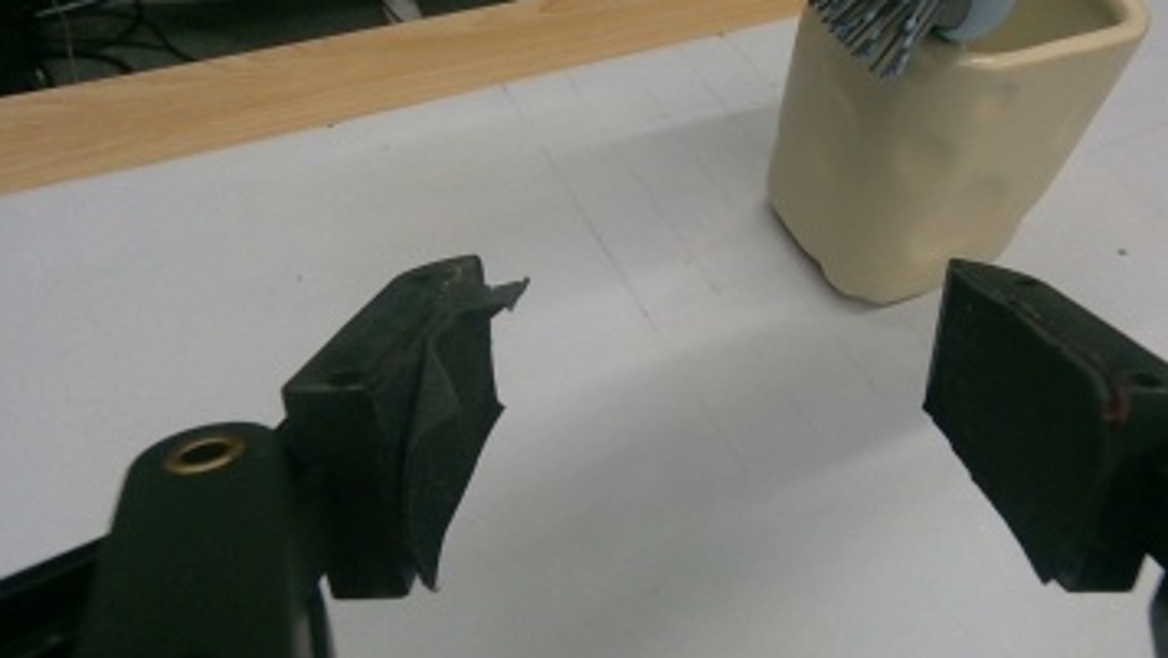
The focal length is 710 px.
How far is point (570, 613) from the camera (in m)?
0.201
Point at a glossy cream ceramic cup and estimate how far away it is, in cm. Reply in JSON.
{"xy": [914, 165], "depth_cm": 21.2}
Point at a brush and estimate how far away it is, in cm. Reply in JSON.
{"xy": [881, 1], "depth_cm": 16.1}
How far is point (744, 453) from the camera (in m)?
0.235
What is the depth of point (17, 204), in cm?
27.0
